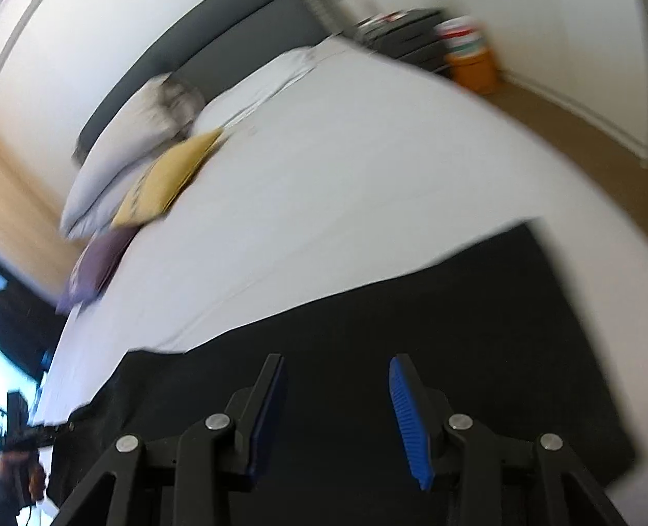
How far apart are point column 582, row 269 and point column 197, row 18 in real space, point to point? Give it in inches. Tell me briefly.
Around 83.3 in, point to point.
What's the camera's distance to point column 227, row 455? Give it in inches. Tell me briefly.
About 2.7 in from the camera.
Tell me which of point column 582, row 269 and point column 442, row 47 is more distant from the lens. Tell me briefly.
Probably point column 442, row 47.
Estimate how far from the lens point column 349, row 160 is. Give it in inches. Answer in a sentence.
That's 19.6 in.
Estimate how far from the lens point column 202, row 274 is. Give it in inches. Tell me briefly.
21.0 in or so.
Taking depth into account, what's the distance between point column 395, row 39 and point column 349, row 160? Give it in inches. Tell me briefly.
About 53.2 in, straight-line.
